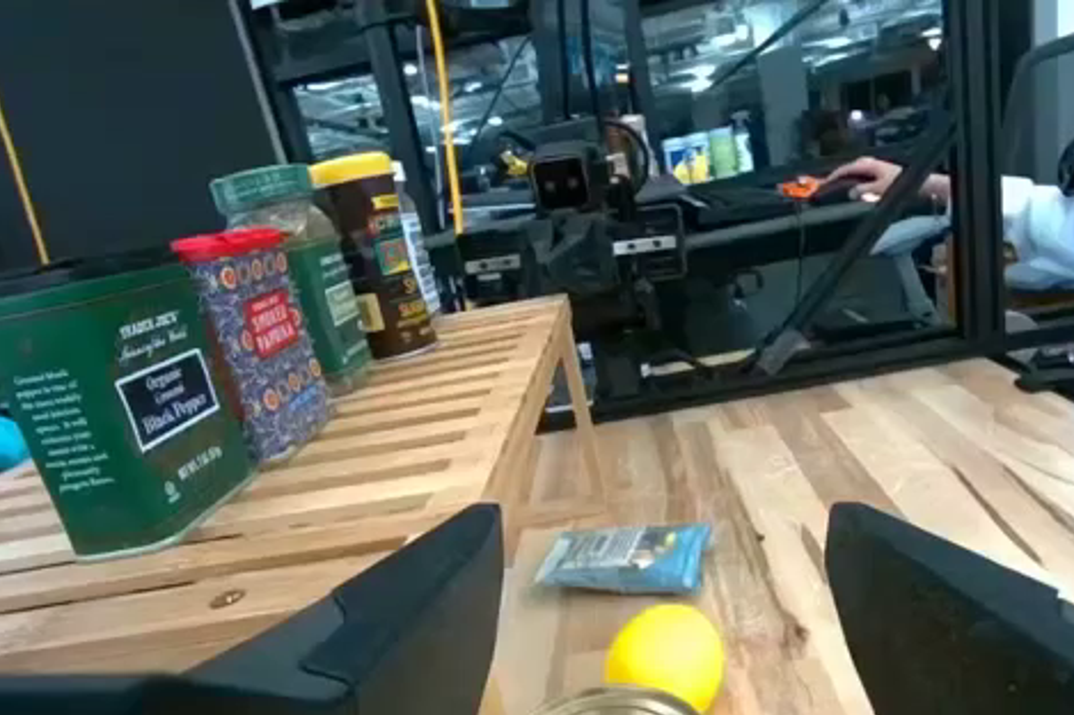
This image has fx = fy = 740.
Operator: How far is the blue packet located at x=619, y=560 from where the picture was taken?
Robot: 45.9 cm
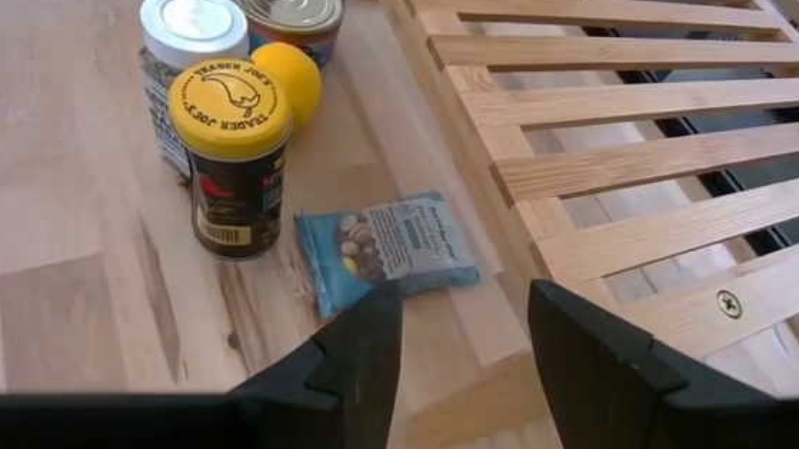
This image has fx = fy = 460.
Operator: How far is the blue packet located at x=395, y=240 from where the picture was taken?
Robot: 28.3 cm
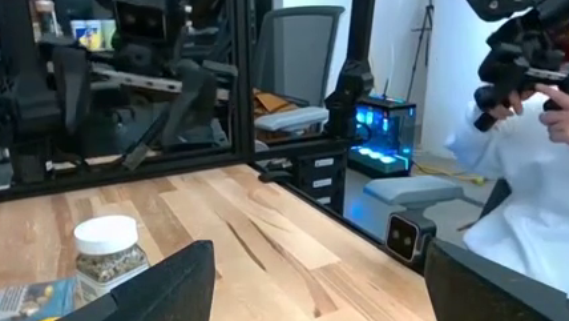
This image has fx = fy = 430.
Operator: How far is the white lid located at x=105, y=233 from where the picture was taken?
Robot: 31.7 cm
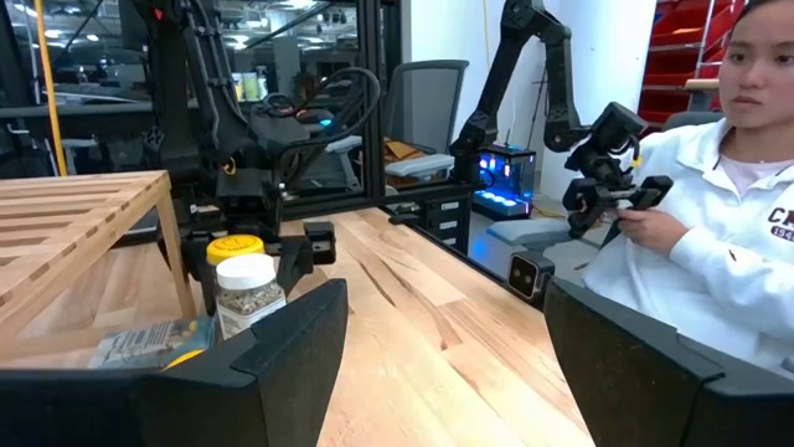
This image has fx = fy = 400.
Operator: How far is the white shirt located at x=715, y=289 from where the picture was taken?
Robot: 48.9 cm
